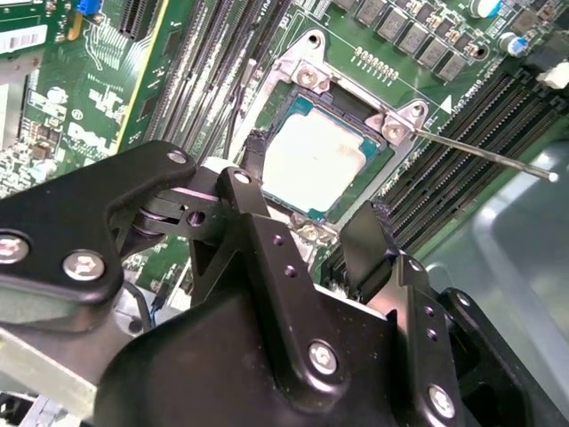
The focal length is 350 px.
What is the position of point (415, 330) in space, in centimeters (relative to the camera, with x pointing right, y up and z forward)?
(3.1, -2.8, 8.2)

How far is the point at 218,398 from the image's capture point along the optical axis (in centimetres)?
5.4

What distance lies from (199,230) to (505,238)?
145 millimetres

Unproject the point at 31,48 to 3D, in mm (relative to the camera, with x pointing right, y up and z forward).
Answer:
(-91, 59, 126)

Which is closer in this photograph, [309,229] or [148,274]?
[309,229]

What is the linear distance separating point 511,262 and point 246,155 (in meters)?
0.127

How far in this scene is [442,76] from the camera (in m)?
0.146

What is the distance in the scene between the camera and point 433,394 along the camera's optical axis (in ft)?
0.219

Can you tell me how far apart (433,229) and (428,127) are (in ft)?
0.192

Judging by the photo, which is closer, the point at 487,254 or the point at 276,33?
the point at 276,33

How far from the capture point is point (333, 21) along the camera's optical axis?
14.2 cm

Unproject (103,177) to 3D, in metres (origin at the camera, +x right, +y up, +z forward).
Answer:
(-0.041, 0.008, 0.081)

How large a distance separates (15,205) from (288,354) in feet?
0.181

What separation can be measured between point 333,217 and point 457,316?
9.7cm

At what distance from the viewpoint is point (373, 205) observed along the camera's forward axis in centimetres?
14.8

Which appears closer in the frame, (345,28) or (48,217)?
(48,217)

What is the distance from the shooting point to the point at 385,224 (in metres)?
0.138

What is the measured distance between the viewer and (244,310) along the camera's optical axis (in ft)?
0.232

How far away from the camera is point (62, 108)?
0.172m

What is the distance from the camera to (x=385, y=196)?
18.5 cm

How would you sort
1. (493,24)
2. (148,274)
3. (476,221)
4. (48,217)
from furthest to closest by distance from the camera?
(148,274) → (476,221) → (493,24) → (48,217)

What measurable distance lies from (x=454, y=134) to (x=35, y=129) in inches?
8.09

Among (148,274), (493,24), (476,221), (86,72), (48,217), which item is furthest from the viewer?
(148,274)
